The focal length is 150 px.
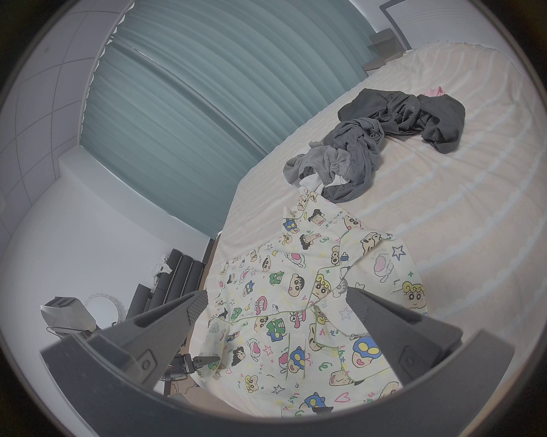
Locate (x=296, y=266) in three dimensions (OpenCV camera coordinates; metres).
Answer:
(0.056, 0.115, 0.347)

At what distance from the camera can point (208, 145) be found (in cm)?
137.5

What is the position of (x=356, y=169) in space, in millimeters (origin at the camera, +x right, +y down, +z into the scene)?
(194, -114, 308)

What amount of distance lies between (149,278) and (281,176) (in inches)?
82.73

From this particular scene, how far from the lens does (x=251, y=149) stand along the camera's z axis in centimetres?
141.9

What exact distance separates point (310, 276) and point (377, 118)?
0.469 metres

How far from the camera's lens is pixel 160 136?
4.054ft

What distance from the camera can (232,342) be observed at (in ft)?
1.046

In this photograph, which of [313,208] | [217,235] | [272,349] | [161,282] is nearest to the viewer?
[272,349]

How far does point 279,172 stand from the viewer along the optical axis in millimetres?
784

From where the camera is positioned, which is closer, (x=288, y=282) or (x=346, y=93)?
(x=288, y=282)

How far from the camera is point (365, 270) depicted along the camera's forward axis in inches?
8.68

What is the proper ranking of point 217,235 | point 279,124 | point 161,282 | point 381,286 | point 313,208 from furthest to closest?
point 217,235, point 161,282, point 279,124, point 313,208, point 381,286

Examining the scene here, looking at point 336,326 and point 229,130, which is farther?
point 229,130

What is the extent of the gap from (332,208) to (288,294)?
0.749 feet

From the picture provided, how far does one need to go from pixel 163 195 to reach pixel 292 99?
196.4 cm

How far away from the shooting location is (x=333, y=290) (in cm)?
24.8

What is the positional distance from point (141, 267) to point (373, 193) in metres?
2.391

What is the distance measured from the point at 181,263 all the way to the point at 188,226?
25.35 inches

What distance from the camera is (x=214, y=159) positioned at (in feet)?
4.886

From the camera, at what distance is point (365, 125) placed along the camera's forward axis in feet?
1.006

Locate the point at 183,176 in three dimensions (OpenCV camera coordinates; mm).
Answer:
(-1104, -519, 1612)

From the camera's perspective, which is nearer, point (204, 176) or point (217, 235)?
point (204, 176)
